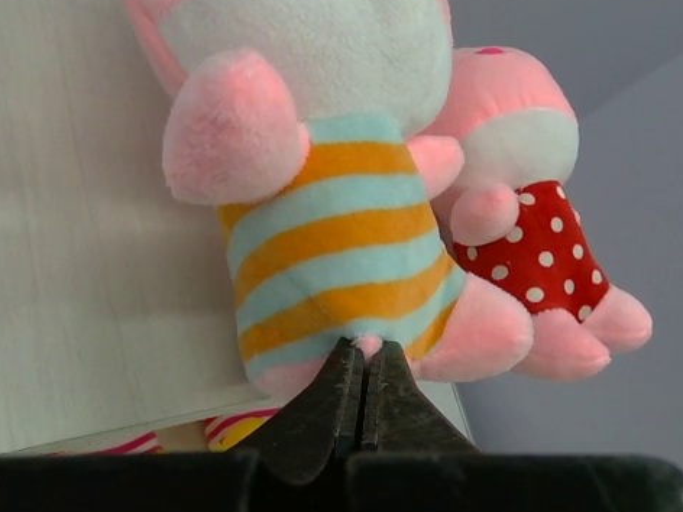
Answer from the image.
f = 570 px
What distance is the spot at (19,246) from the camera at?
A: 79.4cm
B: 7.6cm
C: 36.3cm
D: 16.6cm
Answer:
D
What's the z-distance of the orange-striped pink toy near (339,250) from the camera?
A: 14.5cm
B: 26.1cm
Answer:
A
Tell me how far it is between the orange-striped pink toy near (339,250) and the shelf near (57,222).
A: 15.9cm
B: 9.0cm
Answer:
B
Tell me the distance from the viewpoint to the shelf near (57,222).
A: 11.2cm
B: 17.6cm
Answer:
B
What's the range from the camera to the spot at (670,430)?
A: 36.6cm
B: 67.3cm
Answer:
B
